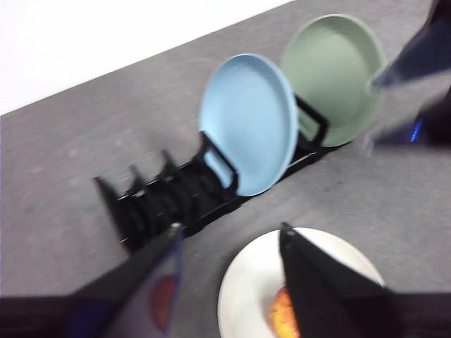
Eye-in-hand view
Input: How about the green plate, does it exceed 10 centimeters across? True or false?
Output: true
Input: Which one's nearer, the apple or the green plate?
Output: apple
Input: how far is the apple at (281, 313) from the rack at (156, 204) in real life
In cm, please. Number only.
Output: 24.3
